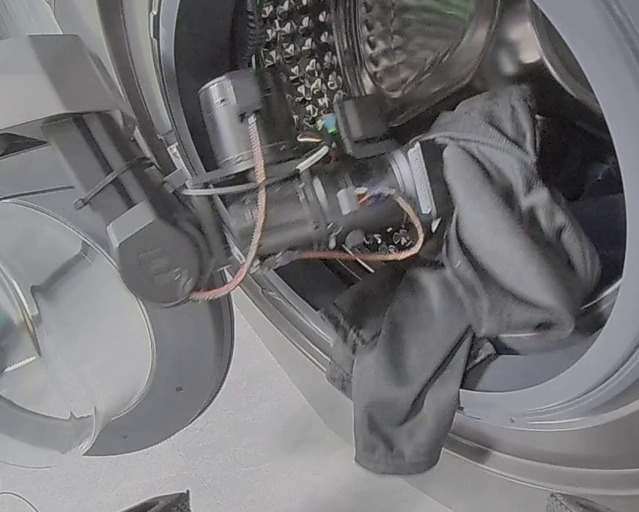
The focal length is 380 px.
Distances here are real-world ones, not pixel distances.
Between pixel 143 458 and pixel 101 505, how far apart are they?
0.156 metres

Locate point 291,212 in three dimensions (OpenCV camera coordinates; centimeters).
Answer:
(-1.7, -2.6, 22.5)

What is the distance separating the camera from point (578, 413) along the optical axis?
15.1cm

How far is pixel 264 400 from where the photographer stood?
2.575 feet

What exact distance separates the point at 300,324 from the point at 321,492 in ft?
1.137

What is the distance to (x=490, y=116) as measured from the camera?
0.694 feet

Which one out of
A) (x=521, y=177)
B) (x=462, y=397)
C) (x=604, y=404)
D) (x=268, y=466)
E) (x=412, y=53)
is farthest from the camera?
(x=268, y=466)

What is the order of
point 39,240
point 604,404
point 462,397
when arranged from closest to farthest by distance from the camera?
1. point 604,404
2. point 462,397
3. point 39,240

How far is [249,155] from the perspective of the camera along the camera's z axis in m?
0.217

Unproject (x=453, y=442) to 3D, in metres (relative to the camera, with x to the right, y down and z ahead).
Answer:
(0.111, 0.155, 0.281)

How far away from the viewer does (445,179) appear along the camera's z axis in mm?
223

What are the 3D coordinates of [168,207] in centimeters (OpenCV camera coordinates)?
(-9.1, -3.0, 22.4)

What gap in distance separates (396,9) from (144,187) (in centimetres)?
36.6

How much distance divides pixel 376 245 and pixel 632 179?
0.178 meters

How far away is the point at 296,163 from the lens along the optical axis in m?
0.224

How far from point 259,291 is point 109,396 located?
0.219 meters

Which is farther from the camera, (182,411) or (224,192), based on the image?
(182,411)

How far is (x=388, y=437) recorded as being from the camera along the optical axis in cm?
23.9

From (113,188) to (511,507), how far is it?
406 millimetres

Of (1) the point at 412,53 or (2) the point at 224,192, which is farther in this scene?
(1) the point at 412,53

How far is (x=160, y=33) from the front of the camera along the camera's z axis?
210 millimetres

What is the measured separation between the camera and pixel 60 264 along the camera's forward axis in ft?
1.073

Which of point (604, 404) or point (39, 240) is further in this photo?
point (39, 240)
